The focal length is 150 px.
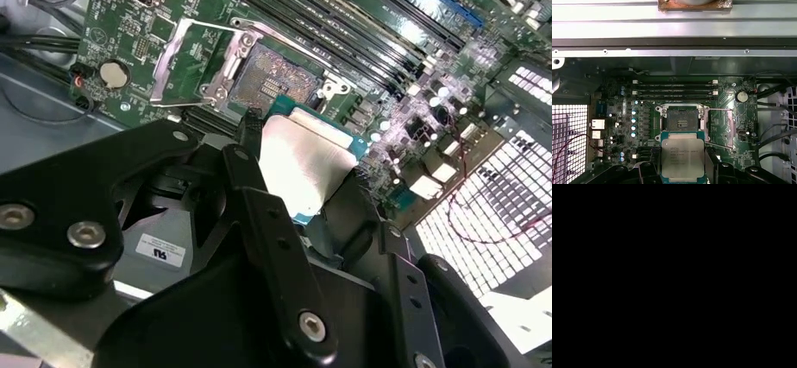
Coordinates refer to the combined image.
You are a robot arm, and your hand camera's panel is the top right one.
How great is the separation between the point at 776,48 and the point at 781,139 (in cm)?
23.1

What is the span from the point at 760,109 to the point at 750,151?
86mm

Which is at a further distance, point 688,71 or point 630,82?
point 630,82

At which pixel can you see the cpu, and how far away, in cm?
(682, 157), 15.1 cm

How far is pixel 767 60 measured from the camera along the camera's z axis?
7.69 inches

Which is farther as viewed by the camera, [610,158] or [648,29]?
[648,29]

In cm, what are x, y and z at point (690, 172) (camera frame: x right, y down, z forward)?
(1.7, 7.8, 15.0)

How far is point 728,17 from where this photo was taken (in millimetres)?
315

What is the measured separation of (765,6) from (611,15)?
1.064 feet

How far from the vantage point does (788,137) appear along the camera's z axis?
0.28 m

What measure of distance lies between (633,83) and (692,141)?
173mm

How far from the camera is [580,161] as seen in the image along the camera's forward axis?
242 mm

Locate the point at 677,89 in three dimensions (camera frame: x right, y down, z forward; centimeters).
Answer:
(0.6, -0.9, 29.2)

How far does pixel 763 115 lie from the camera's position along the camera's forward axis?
0.986 feet

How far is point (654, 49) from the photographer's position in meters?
0.15

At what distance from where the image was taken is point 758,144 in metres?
0.28

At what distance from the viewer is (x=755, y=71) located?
0.26m

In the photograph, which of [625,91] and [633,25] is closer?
[625,91]
